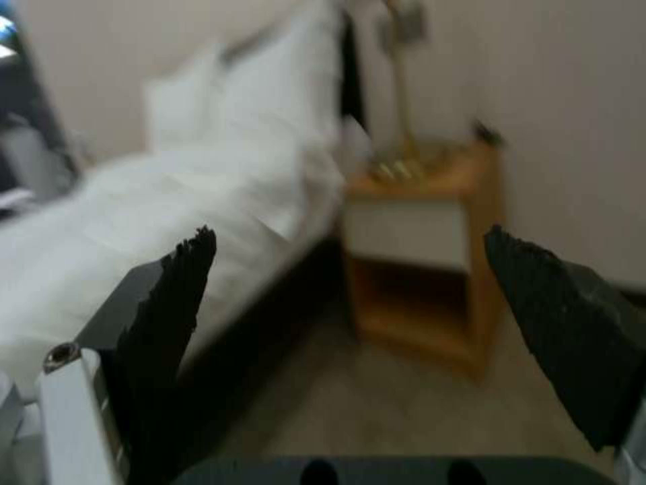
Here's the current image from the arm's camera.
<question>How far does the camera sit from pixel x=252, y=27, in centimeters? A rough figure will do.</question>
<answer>about 147 cm</answer>
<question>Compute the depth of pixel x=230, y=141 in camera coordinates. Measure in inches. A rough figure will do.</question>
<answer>about 37 in</answer>
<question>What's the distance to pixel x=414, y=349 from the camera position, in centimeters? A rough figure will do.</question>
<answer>about 102 cm</answer>
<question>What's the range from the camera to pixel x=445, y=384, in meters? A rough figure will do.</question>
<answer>about 0.94 m</answer>
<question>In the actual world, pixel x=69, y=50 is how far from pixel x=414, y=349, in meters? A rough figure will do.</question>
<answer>about 3.16 m</answer>
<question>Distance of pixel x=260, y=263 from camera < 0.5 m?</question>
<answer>no</answer>
